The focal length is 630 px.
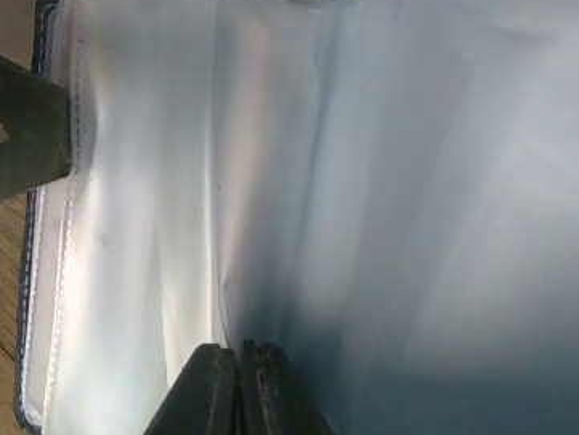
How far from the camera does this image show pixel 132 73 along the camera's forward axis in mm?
112

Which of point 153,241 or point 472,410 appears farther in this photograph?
point 153,241

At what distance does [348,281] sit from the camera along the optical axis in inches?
3.63

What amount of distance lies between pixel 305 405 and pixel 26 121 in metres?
0.075

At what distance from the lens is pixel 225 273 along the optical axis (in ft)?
0.334

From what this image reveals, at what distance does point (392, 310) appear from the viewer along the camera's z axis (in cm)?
8.8

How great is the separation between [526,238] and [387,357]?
2.6cm

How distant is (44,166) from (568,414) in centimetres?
9.3

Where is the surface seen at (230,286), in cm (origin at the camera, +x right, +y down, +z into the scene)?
(-1.0, 1.1, 10.1)

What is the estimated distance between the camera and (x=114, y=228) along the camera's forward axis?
0.120 metres

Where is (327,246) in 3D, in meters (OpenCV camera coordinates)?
(0.005, 0.004, 0.093)

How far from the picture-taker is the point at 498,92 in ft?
0.250

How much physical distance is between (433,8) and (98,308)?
87 millimetres

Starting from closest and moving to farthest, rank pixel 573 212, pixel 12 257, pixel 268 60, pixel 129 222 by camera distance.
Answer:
pixel 573 212, pixel 268 60, pixel 129 222, pixel 12 257

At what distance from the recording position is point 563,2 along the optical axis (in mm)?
71

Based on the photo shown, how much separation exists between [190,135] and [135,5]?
28mm

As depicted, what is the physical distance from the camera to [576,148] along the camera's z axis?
72 mm

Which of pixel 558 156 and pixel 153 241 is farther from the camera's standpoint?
pixel 153 241

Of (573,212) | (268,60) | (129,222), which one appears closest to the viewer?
(573,212)

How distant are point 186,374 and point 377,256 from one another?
0.030m

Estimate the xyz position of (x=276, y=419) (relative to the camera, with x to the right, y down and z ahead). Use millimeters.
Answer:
(-2, 22, 73)

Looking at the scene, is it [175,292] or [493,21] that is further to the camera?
[175,292]

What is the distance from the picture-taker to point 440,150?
0.081 meters
